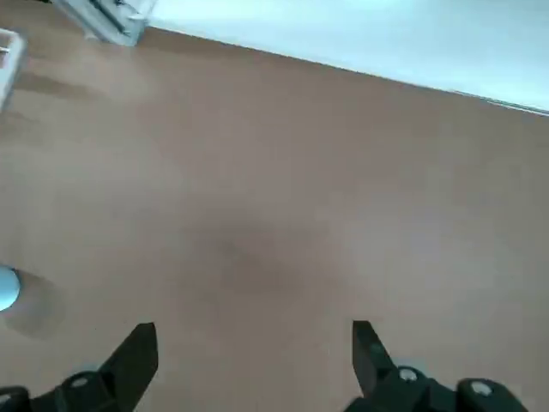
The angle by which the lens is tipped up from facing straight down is 10°.
